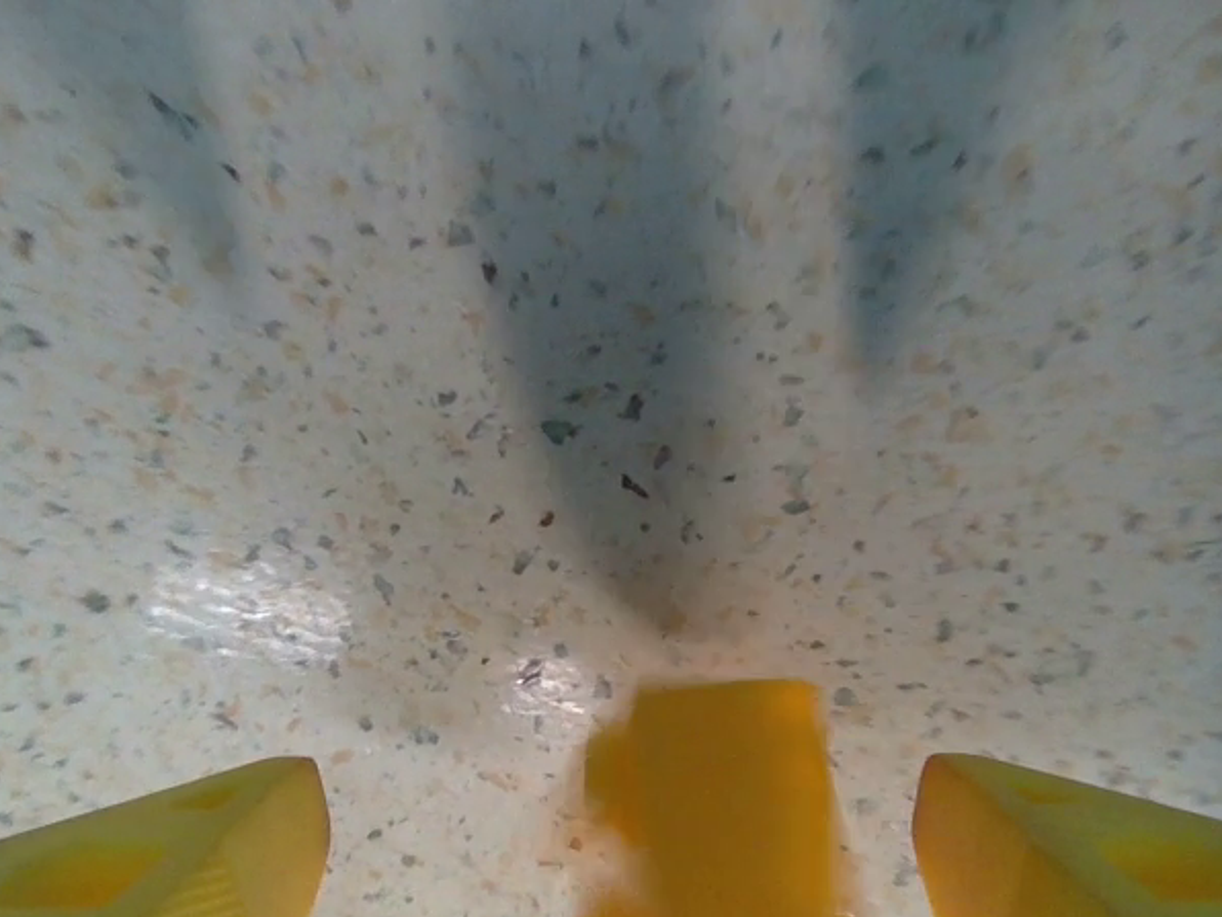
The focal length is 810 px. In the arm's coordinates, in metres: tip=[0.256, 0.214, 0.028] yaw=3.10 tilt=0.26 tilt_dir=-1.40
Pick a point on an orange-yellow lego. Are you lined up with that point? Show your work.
Orange-yellow lego: pixel (712, 823)
Going straight down, the gripper lands at: (626, 721)
Gap right in the picture ≈ 0.011 m
Gap up in the picture ≈ -0.012 m
Picture right, in the arm's axes = (cos(yaw), sin(yaw)) = (cos(3.10), sin(3.10)) = (-0.999, 0.042)
Picture up, in the arm's axes = (-sin(yaw), cos(yaw)) = (-0.042, -0.999)
Move = gap right × picture right + gap up × picture up = 0.011 × (-0.999, 0.042) + (-0.012) × (-0.042, -0.999) = (-0.010, 0.012) m
Goal = tip + move = (0.256, 0.214) + (-0.010, 0.012) = (0.246, 0.226) m
Distance to move = √((-0.010)² + 0.012²) = 0.016 m
Lined up (within 0.02 m)? 0.016 < 0.02, so yes
